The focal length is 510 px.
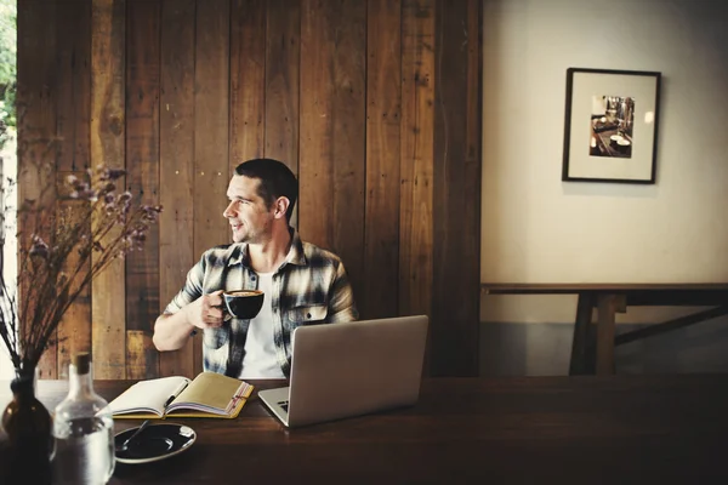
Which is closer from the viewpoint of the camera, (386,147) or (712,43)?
(386,147)

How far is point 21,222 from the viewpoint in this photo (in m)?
2.24

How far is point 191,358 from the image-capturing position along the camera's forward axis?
2340 millimetres

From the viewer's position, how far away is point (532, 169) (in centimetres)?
264

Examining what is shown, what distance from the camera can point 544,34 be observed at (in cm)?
263

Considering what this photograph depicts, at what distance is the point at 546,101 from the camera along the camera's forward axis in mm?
2639

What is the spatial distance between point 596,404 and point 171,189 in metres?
1.85

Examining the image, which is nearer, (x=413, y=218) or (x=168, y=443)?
(x=168, y=443)

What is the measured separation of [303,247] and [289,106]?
68 cm

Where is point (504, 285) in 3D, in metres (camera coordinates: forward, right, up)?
(2.48, 0.68, -0.21)

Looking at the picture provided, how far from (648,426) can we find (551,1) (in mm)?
2229

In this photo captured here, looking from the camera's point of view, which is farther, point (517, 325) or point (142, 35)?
point (517, 325)

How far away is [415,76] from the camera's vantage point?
2324 millimetres

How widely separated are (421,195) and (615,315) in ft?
4.19

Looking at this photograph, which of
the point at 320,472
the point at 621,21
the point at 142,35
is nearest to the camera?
the point at 320,472

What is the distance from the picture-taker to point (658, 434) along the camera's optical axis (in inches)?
44.6

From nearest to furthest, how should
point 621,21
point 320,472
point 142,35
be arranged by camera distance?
point 320,472 < point 142,35 < point 621,21

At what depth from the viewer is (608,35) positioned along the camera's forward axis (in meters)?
2.67

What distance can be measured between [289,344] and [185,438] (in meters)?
0.91

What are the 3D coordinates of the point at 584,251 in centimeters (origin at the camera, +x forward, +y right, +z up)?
(271, 116, -5)

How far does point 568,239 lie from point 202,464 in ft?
7.39

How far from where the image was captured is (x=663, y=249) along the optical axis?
2764 millimetres

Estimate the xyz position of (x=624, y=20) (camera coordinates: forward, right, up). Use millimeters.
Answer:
(2676, 1358, 1161)
